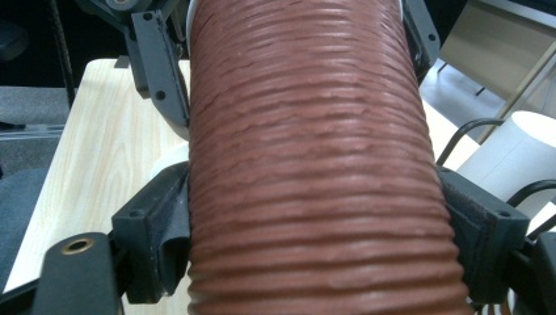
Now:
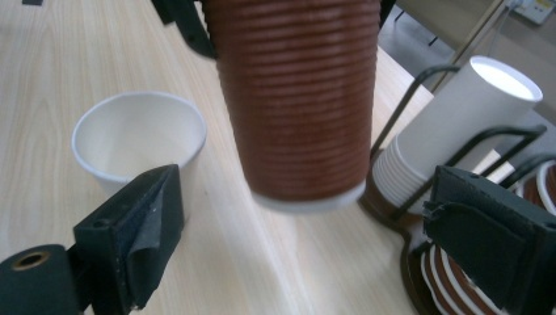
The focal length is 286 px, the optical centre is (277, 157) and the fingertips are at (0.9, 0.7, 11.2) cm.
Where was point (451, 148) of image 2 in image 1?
[503, 198]
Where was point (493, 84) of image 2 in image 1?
[536, 138]
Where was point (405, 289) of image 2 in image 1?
out of view
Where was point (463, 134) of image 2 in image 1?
[512, 186]
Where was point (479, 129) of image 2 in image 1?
[528, 182]
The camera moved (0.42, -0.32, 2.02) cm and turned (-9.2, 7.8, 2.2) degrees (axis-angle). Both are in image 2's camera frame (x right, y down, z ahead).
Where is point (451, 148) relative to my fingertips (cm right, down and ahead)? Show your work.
Same point in image 1: (503, 198)
Lens distortion: small
Corrected for the turn = (503, 198) rotated by (9.2, -7.8, -2.2) degrees = (445, 143)
Shift in x = 445 - 451 = -6 px, too small to triangulate
Depth by eye ≈ 22.4 cm
Right of the camera ≈ 13.8 cm
Down from the camera ≈ -0.7 cm
Offset = (right, down, depth) - fingertips = (13.8, -0.7, 22.4) - (0.9, 0.7, 11.2) = (12.9, -1.4, 11.2) cm
Would closing now pinch that exact spot? no
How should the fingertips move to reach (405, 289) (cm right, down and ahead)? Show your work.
Same point in image 1: out of view, so can't triangulate
Depth by eye ≈ 24.0 cm
Right of the camera ≈ 10.9 cm
Down from the camera ≈ 11.2 cm
Offset = (right, down, depth) - fingertips = (10.9, 11.2, 24.0) - (0.9, 0.7, 11.2) = (10.0, 10.5, 12.8) cm
Would closing now pinch that exact spot? no
